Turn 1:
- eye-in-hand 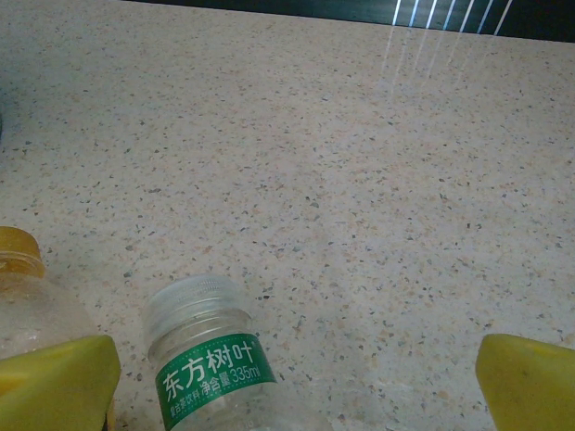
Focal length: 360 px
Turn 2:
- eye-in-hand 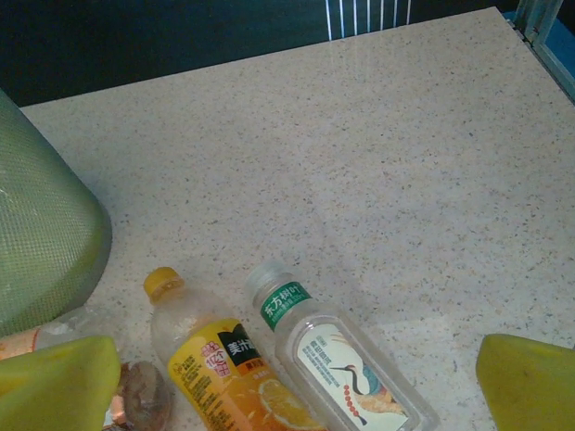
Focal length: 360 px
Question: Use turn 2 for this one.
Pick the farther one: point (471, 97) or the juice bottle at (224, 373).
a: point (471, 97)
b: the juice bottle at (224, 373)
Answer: a

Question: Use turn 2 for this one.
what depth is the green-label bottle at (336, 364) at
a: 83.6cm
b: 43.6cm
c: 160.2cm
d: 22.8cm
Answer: d

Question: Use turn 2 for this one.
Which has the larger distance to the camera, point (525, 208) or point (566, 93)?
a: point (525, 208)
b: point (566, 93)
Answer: b

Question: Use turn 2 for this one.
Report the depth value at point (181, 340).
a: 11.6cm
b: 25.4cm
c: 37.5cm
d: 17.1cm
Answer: b

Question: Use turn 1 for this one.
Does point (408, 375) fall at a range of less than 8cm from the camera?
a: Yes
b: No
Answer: b

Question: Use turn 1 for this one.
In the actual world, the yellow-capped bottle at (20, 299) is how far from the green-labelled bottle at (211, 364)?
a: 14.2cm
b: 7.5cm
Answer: b

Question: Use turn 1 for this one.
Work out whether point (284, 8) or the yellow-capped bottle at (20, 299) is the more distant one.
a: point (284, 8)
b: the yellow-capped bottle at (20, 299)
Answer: a

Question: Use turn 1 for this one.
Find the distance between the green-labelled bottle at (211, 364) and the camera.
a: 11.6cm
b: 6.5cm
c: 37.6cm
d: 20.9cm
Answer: a

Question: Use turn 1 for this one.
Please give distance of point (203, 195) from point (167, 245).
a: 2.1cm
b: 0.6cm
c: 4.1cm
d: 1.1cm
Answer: c

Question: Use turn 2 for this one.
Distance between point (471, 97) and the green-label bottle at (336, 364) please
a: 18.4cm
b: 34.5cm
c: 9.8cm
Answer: b

